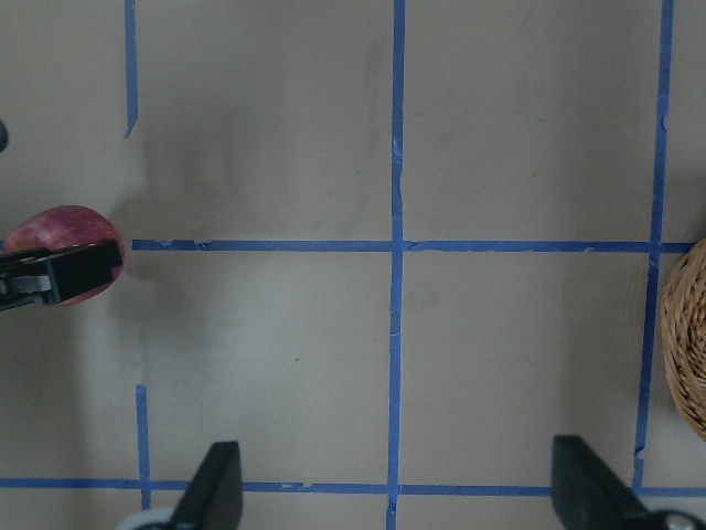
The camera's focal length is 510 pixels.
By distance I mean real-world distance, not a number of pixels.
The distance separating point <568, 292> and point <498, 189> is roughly 11.6 centimeters.
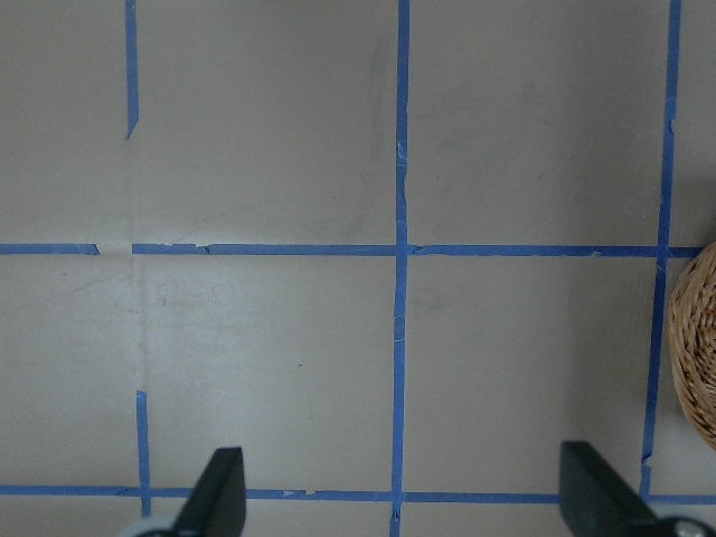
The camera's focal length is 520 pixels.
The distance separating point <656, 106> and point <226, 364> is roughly 45.0 centimeters.
